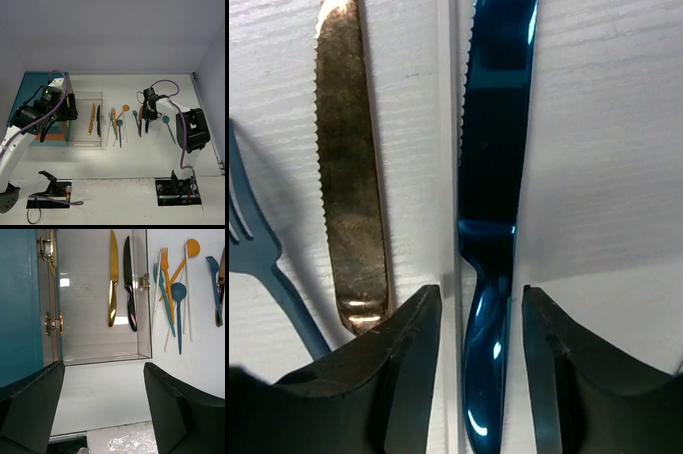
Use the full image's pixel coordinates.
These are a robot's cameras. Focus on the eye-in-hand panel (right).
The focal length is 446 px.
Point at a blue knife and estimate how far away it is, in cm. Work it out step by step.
Location: (492, 134)
Opposite edges: (458, 211), (517, 216)
Apparent size = √((517 − 458)² + (216 − 211)²) = 59 px
Actual size ≈ 1.9 cm
Distance = focal length × actual size / apparent size = 446 × 1.9 / 59 = 14.4 cm
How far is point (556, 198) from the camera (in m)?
0.145
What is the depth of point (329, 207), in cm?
14.4
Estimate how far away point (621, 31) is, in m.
0.124
